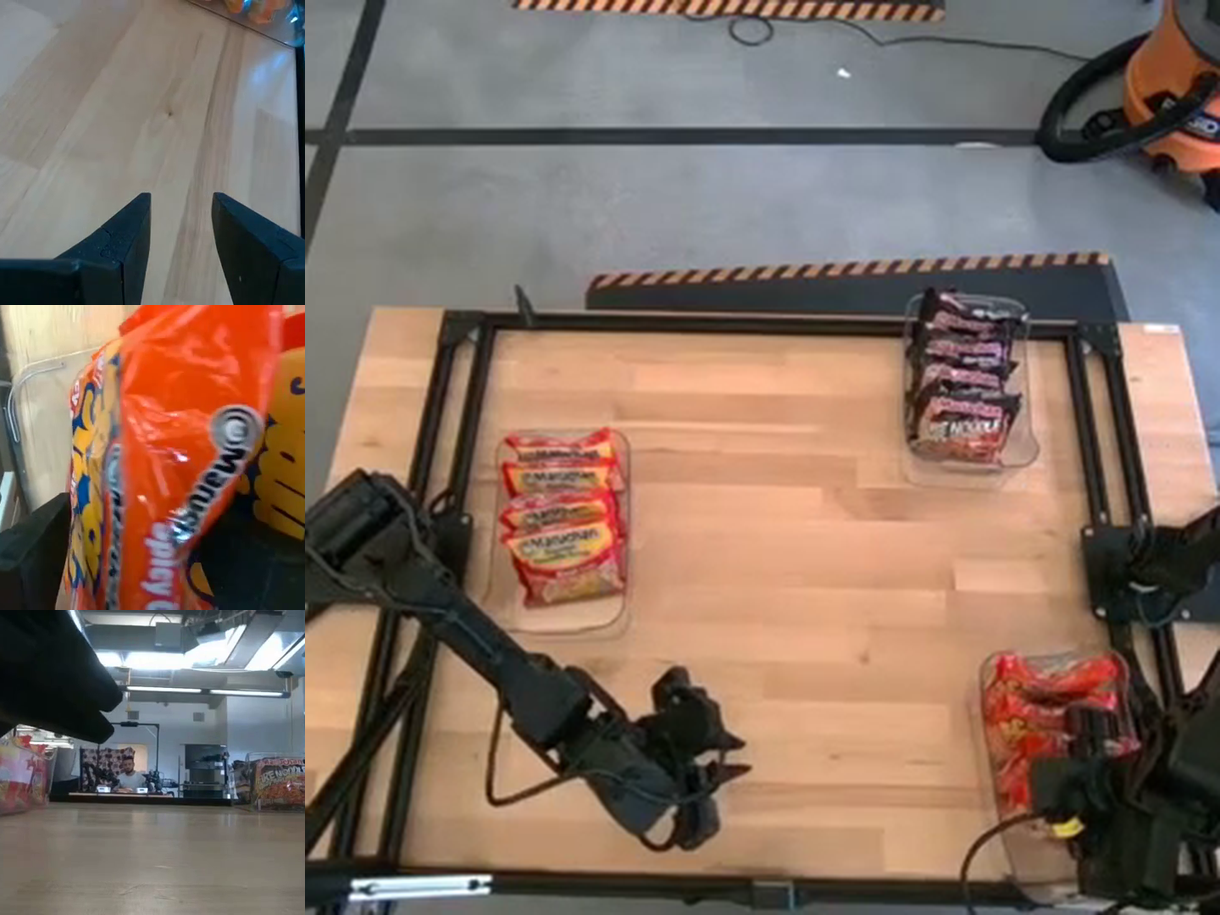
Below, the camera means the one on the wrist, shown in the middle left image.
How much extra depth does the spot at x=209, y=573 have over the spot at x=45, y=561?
approximately 2.9 cm

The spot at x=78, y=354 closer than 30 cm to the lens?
yes

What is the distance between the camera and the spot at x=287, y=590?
approximately 6.4 cm

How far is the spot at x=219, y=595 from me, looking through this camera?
approximately 8.9 cm

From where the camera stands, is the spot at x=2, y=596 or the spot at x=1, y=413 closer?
the spot at x=2, y=596

